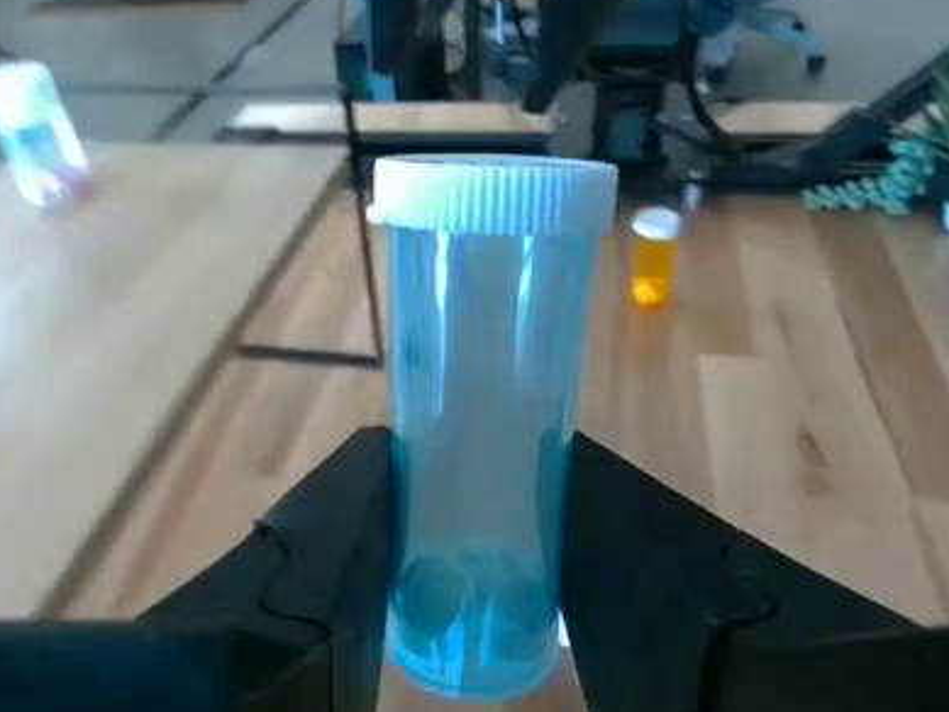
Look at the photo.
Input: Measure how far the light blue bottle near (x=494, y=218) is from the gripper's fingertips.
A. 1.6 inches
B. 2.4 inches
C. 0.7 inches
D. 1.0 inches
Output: A.
